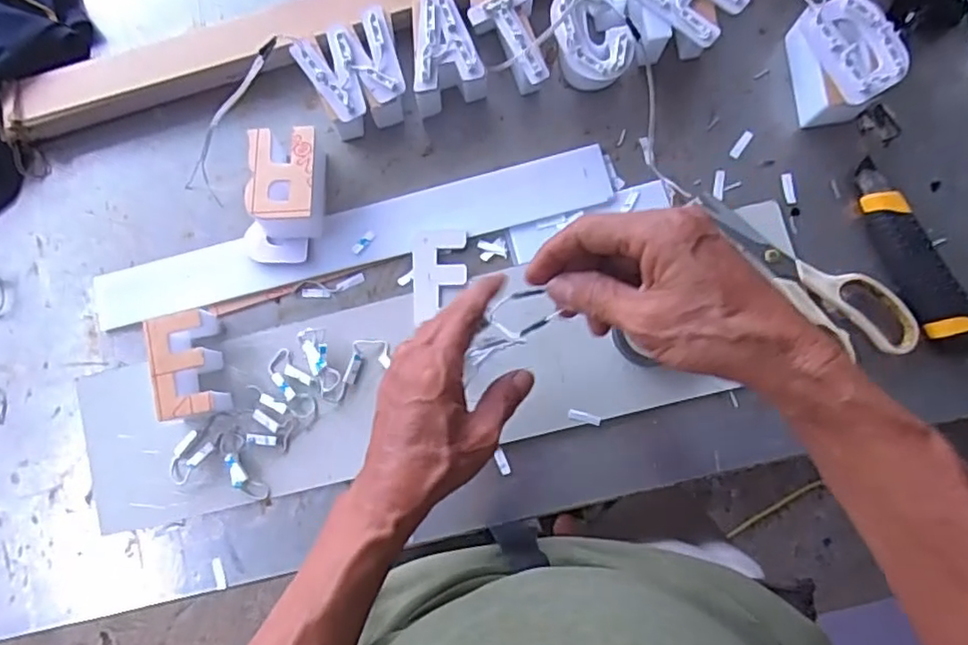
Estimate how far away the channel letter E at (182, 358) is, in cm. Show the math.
Edges: (180, 311), (195, 416)
Physical span ≈ 8.8 cm
Span in the image = √((195 - 180)² + (416 - 311)²) = 106 px
Focal length ≈ 630 px
Depth = focal length · physical span / span in the image = 630 · 8.8 / 106 = 52.3 cm
